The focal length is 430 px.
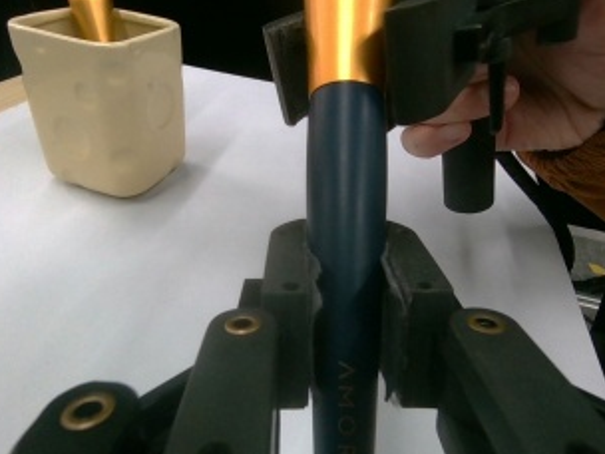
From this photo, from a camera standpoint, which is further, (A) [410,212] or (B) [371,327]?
(A) [410,212]

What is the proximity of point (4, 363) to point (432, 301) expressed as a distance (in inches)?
8.13

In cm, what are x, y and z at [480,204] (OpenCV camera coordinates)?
(9.2, -1.2, 22.3)

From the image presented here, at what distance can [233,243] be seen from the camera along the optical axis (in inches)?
11.14

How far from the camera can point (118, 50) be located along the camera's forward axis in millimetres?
243

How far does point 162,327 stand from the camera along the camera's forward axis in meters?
0.222

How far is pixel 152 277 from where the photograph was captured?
250mm

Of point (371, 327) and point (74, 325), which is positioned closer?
point (371, 327)

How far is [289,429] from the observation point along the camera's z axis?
18.7cm

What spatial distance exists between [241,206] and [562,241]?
24.8 cm

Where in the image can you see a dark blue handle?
(347,190)

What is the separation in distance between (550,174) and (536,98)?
0.068 metres

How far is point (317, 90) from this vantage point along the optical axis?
0.087 meters

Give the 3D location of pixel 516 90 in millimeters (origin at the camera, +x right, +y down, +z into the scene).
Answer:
(92, -58, 185)

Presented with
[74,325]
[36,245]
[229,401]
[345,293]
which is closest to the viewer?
[229,401]

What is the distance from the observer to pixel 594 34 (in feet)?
0.548

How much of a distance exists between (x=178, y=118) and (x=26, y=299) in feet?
0.519

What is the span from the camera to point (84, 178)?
0.295 meters
